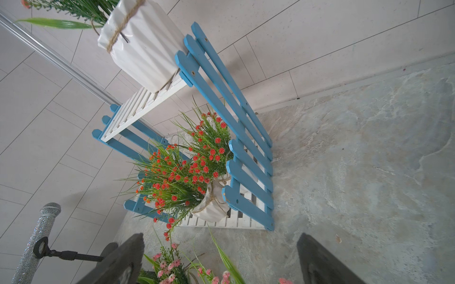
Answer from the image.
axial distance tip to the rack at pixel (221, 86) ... 21.6 centimetres
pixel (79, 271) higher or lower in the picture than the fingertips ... lower
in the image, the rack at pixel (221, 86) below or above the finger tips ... above
